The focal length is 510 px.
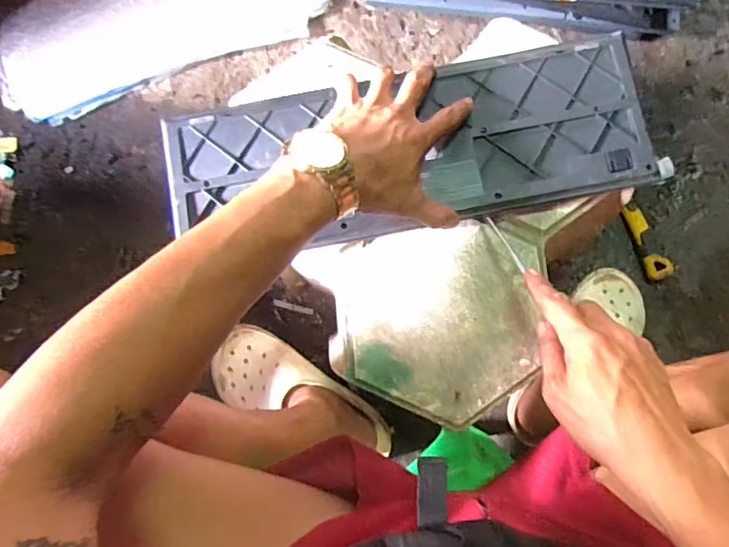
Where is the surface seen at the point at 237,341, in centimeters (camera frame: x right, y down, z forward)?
(-16.4, 8.8, 69.2)

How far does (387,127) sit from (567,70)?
7.99 inches

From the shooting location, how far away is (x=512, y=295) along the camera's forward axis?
1.550 ft

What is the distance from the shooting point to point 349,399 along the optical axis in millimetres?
676

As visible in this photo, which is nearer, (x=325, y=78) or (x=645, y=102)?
(x=325, y=78)

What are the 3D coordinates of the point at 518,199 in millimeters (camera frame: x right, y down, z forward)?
(143, -69, 459)

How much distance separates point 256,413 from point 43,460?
28.6 centimetres

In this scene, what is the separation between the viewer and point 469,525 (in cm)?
37.4

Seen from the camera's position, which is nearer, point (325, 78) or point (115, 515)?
point (115, 515)

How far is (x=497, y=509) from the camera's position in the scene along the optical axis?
1.493ft

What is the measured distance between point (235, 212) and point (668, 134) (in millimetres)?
696

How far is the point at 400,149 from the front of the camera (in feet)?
1.308

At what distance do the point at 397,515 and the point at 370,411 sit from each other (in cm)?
25.5

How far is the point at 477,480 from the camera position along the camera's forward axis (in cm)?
56.9

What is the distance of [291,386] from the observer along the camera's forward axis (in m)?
0.659

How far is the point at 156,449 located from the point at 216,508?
0.233ft

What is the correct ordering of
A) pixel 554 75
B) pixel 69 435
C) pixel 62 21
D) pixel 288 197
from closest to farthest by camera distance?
pixel 69 435 < pixel 288 197 < pixel 554 75 < pixel 62 21

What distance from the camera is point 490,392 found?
1.547 ft

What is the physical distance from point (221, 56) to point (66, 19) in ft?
0.722

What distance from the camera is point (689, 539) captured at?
29.3cm

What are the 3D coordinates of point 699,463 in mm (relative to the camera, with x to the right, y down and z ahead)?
(208, 118, 307)

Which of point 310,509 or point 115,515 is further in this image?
point 310,509

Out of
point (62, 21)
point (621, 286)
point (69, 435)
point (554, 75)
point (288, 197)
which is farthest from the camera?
point (62, 21)
